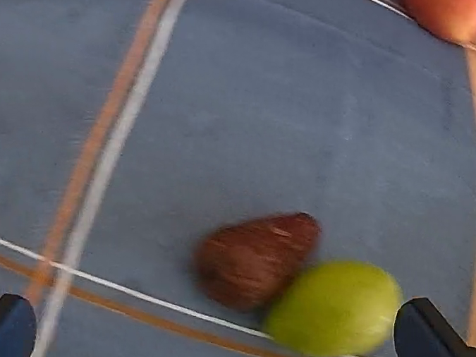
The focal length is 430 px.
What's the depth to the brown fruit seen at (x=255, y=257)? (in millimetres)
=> 148mm
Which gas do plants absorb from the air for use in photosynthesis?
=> Plants absorb carbon dioxide from the air for photosynthesis.
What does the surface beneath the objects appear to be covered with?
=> Fabric, such as a tablecloth
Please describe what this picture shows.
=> The picture shows a brown, pear-shaped object beside a yellow-green fruit-like object on a blue-grey striped surface, with part of a reddish-orange object in the upper right corner and dark gripper tips at the lower edges.
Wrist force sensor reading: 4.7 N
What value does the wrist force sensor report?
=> The wrist force sensor reports 4.7 N.
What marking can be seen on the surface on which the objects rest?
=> The surface is marked with crossing white and orange-brown stripes.
